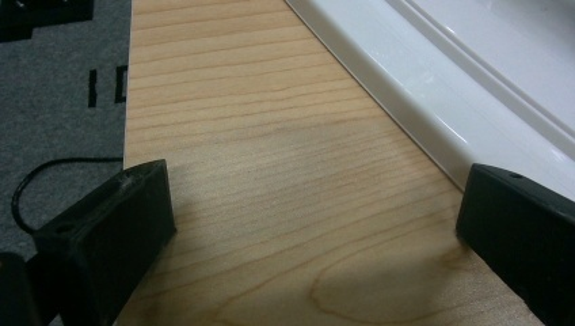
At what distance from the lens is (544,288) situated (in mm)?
63

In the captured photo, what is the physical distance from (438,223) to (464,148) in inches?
1.09

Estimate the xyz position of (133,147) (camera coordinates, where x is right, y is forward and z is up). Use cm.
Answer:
(-5.8, 11.0, 0.6)

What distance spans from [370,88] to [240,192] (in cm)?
6.8

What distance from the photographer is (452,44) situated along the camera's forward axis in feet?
0.43

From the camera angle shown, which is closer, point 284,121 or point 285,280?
point 285,280

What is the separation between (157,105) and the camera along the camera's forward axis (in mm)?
119

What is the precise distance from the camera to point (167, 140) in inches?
4.42

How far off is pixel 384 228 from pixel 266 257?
0.133 ft

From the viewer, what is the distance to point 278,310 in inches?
3.49

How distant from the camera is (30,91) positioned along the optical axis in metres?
0.93

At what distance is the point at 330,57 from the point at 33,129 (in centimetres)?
108.5

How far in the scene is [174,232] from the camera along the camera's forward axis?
0.10 meters

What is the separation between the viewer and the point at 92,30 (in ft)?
3.42

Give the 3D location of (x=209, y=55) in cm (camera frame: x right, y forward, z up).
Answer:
(-3.5, 13.0, 4.8)

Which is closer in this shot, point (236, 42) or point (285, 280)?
point (285, 280)

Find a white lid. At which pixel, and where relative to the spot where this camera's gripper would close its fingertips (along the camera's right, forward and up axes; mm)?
(476,82), offset (69, 9, 41)

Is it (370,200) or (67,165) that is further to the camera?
(67,165)
